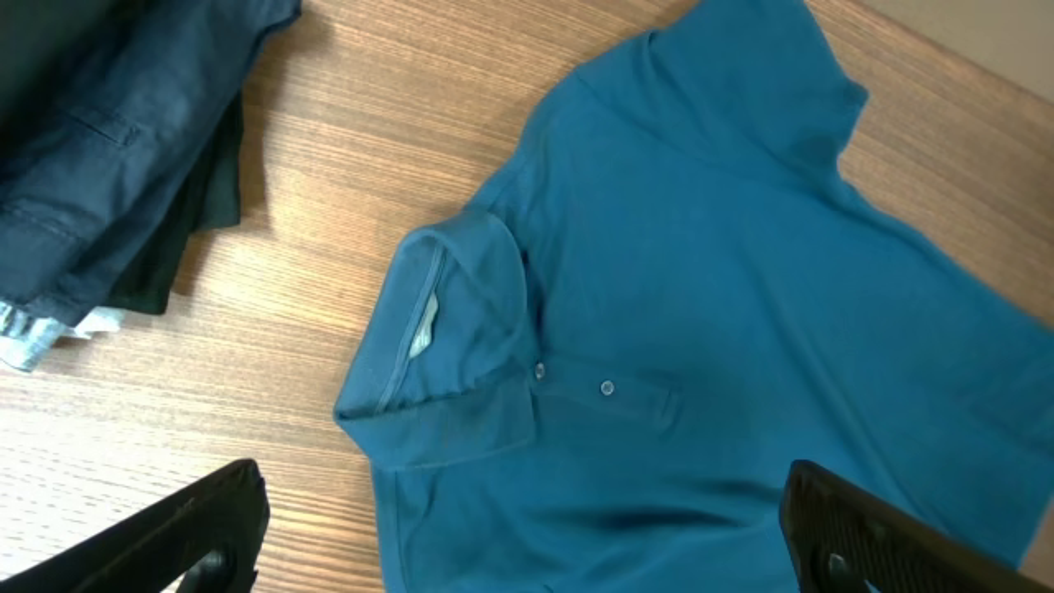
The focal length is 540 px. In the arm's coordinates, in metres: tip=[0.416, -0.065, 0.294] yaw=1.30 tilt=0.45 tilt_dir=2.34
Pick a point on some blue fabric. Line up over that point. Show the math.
Blue fabric: pixel (704, 328)
Going straight down, the gripper lands at: (426, 315)
Error right in the picture ≈ 0.228 m
Error up in the picture ≈ -0.015 m
Picture right, in the arm's axes = (cos(yaw), sin(yaw)) = (cos(1.30), sin(1.30)) = (0.267, 0.964)
Picture up, in the arm's axes = (-sin(yaw), cos(yaw)) = (-0.964, 0.267)
Move = error right × picture right + error up × picture up = 0.228 × (0.267, 0.964) + (-0.015) × (-0.964, 0.267) = (0.075, 0.216) m
Target = tip + move = (0.416, -0.065) + (0.075, 0.216) = (0.491, 0.151) m
Length of the move = √(0.075² + 0.216²) = 0.229 m
Lined up to begin with (within 0.02 m)? 0.229 ≥ 0.02, so no
